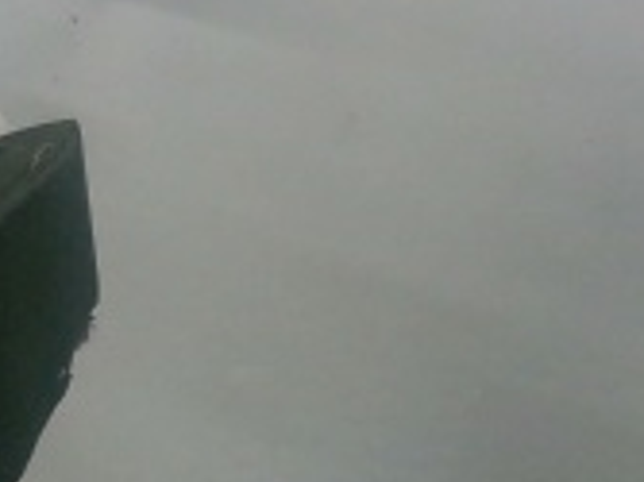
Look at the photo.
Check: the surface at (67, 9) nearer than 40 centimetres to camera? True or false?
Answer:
true
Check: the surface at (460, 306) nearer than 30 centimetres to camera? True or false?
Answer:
true
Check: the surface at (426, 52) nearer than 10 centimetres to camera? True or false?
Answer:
false
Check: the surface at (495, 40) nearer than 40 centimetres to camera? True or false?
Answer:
true
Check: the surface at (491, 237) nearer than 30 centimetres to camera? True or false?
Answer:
true
